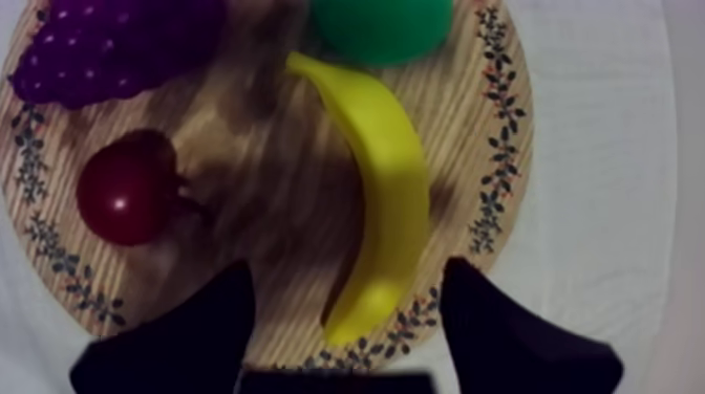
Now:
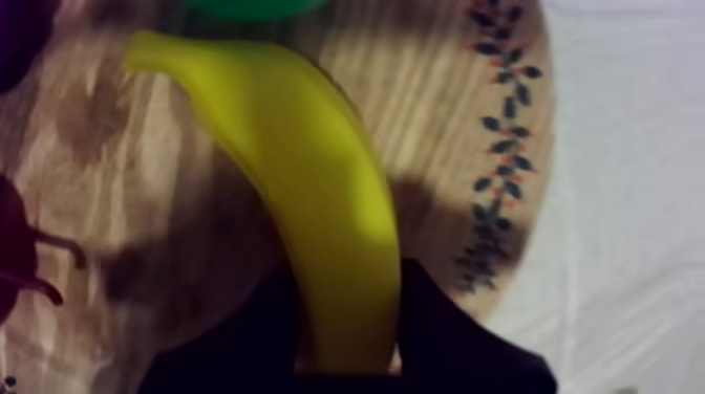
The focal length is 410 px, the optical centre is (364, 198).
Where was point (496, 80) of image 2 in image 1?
[498, 115]
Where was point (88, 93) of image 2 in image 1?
[247, 88]
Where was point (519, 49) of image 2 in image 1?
[513, 98]
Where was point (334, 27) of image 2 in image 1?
[406, 74]
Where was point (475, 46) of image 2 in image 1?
[486, 94]
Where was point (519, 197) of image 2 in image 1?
[509, 191]
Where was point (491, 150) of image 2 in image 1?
[493, 158]
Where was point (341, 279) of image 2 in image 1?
[410, 214]
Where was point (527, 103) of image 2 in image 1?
[515, 131]
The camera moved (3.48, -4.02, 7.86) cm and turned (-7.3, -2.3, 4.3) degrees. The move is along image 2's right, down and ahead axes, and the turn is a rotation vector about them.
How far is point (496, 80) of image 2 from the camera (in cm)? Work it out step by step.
In image 1: (498, 115)
Lens distortion: too large to triangulate
Depth by eye ≈ 13.5 cm
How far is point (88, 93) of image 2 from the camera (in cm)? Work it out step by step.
In image 1: (247, 88)
Lens distortion: too large to triangulate
Depth by eye ≈ 10.8 cm
